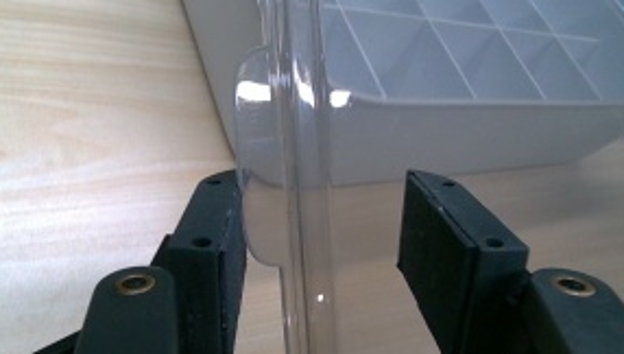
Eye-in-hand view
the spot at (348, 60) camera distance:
227 mm.
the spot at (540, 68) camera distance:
329 mm.
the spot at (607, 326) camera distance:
64 mm.
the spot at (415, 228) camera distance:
104 mm.
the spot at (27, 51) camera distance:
224 mm.
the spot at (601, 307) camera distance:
68 mm.
